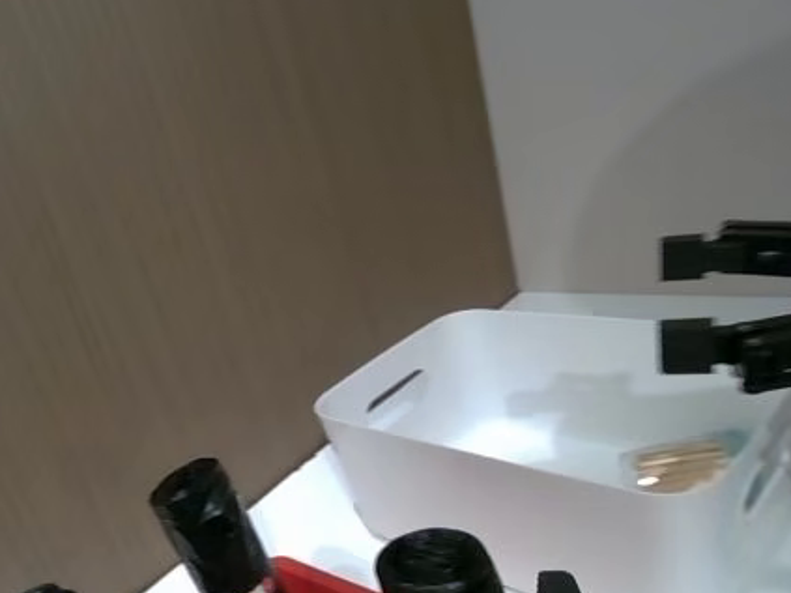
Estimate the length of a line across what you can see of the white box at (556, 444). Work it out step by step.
True size ≈ 31.4 cm
Endpoints: (361, 367), (780, 533)
Size in the image = √((780 − 361)² + (533 − 367)²) = 451 px
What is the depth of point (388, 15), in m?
0.73
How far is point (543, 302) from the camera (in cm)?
91.9
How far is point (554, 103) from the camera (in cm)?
81.1
